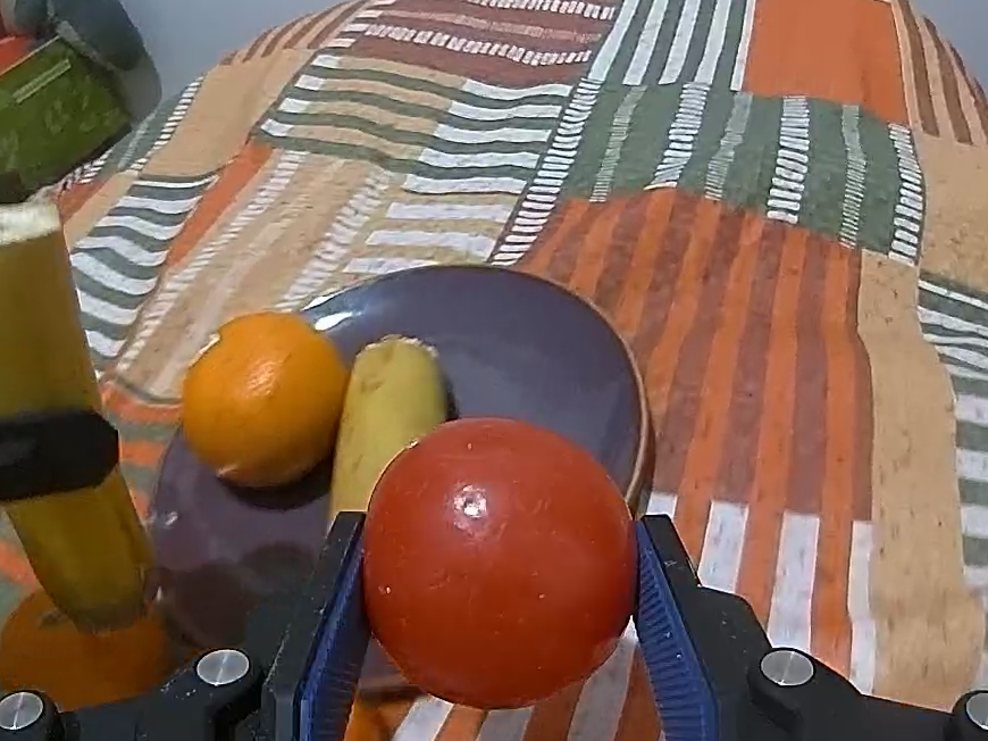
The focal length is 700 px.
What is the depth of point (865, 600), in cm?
18.1
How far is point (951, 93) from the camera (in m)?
0.392
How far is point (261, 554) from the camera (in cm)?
24.1
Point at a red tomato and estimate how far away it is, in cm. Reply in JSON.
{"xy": [502, 557], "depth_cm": 9.4}
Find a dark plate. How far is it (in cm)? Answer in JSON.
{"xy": [527, 347], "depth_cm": 27.3}
